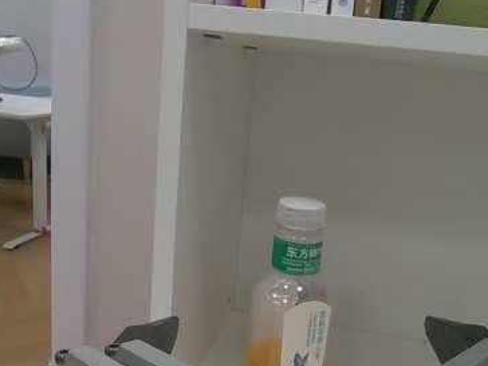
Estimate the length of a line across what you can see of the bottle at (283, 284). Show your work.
Actual size: about 5.6 cm
Edges: (257, 283), (324, 287)
Apparent size = sqrt((324 - 257)^2 + (287 - 283)^2) = 67 px
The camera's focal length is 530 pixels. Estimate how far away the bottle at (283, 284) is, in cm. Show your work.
Depth = focal length * actual size / apparent size = 530 * 5.6 / 67 = 44.3 cm
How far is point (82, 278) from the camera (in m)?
0.72
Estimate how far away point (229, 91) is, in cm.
52.4
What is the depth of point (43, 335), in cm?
195.2
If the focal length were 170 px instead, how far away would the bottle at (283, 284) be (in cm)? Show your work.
Depth = focal length * actual size / apparent size = 170 * 5.6 / 67 = 14.2 cm
